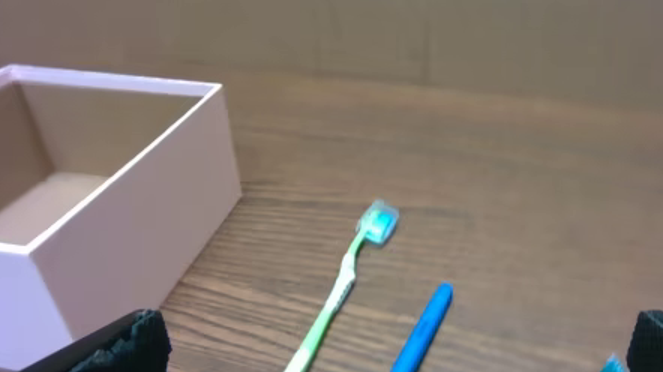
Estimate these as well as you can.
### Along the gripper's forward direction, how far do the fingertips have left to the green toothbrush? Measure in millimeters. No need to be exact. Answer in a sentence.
That'd be 260 mm.

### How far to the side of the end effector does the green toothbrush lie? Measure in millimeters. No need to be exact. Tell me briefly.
Roughly 10 mm to the left.

